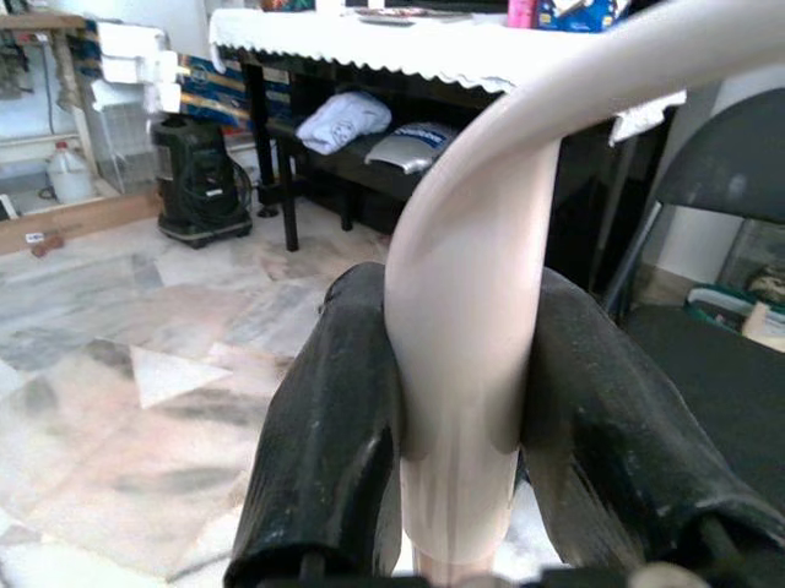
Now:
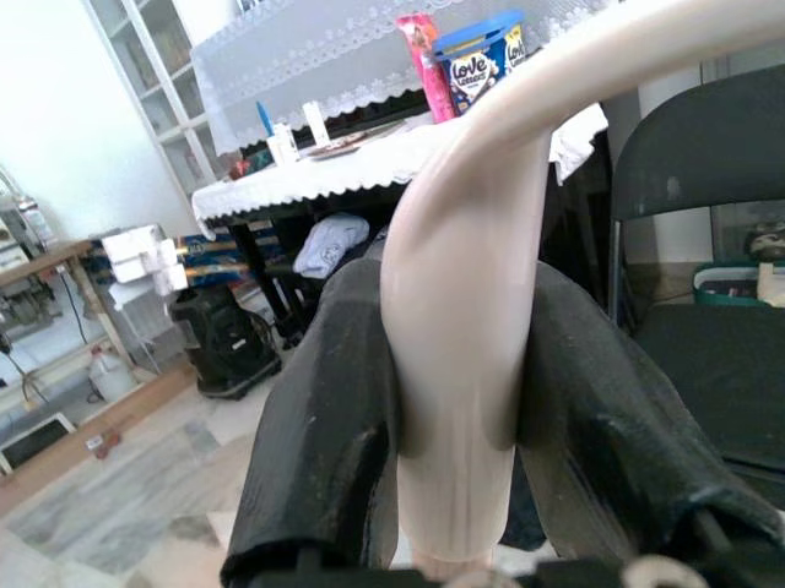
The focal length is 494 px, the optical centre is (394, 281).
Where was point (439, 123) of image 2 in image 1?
[512, 27]
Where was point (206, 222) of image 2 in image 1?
[220, 49]
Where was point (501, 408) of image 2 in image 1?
on the gripper
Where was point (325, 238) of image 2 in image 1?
[341, 113]
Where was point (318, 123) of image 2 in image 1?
out of view
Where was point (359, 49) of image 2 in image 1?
out of view
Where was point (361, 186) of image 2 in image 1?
[400, 69]
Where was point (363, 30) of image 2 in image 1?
out of view
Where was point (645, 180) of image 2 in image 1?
[708, 170]
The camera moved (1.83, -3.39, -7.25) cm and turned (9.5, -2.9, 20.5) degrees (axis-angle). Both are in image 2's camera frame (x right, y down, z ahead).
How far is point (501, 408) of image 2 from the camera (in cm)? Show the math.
In image 1: it moves with the camera, so can't triangulate
Estimated depth: about 7.5 cm
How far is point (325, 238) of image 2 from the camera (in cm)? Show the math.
In image 1: (341, 113)
Lens distortion: small
Without the rotation = (341, 113) rotated by (-9.5, 2.9, -20.5) degrees = (328, 223)
Disparity in y = 223 - 238 = -15 px
Pixels from centre = 223 - 281 = -58 px
Depth = (focal length * move down - pixels from centre * move ahead) / disparity = (494 * (-3.39) - (-58) * (-7.25)) / (-15) = (-1674.66 - 420.5) / (-15) = -2095.16 / (-15) = 139.7 cm
